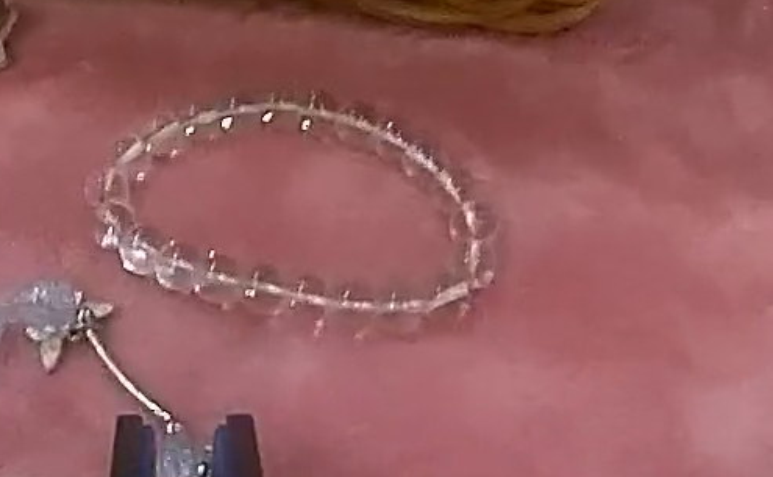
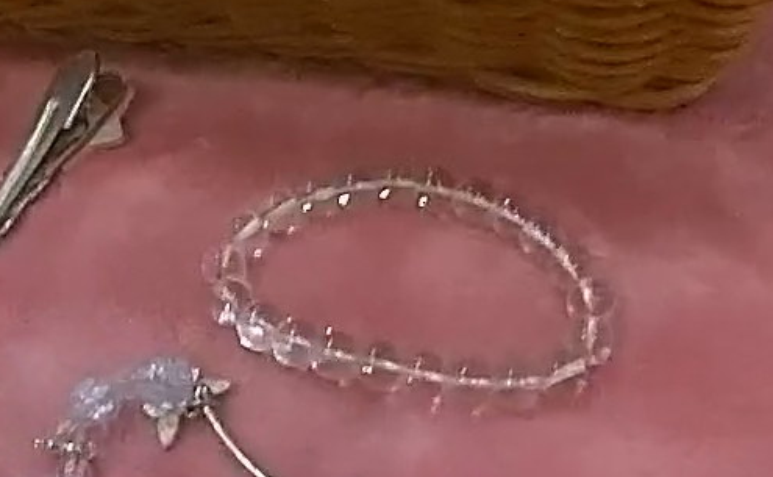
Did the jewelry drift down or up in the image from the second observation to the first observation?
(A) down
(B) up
(B) up
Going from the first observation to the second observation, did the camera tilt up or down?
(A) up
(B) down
(A) up
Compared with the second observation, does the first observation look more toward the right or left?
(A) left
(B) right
(B) right
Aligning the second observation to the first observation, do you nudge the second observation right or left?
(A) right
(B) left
(B) left
